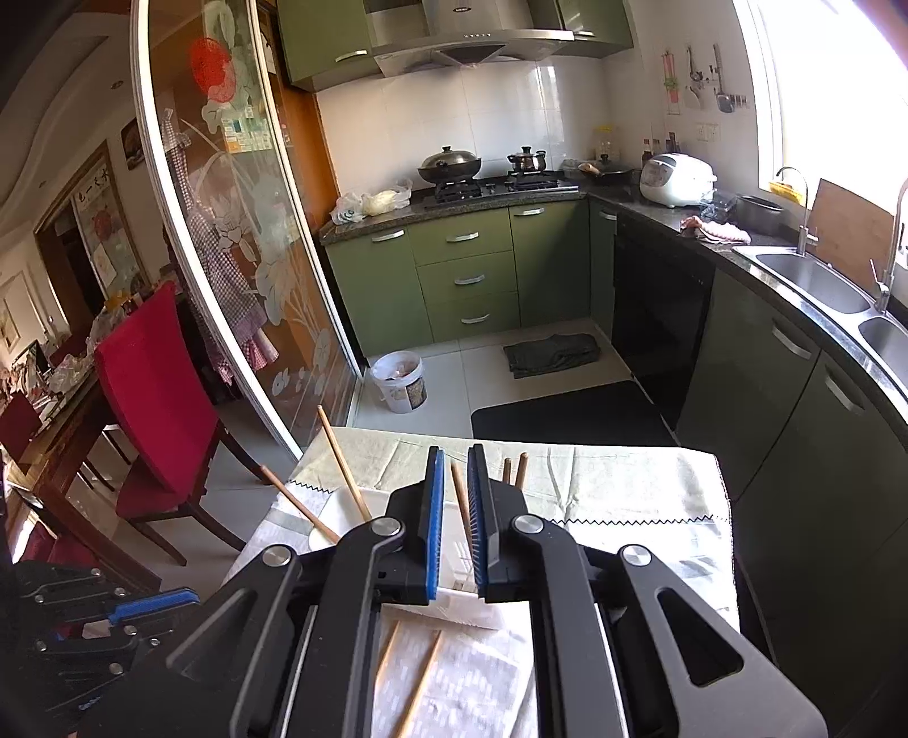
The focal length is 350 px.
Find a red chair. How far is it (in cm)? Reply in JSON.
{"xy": [159, 386], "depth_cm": 78.3}
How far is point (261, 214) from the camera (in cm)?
99.8
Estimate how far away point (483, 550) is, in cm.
7.5
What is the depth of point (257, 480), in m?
1.41
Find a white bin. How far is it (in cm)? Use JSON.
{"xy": [400, 381], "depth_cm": 151.0}
